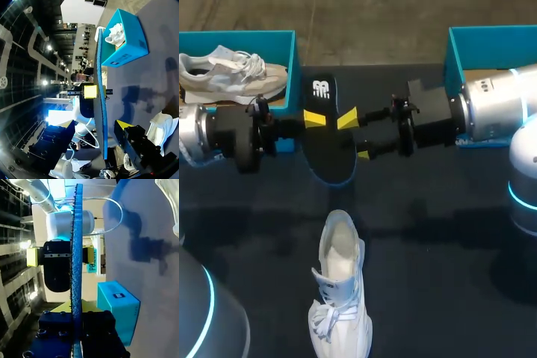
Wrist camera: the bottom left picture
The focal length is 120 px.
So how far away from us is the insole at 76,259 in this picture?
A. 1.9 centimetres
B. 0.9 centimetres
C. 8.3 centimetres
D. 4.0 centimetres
C
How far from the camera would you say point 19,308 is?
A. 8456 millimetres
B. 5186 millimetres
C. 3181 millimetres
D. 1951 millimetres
B
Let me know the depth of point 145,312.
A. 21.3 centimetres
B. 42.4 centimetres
B
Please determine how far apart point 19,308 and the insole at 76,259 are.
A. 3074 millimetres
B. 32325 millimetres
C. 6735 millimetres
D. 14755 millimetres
C
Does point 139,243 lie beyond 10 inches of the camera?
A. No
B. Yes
B
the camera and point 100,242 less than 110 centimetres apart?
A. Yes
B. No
B
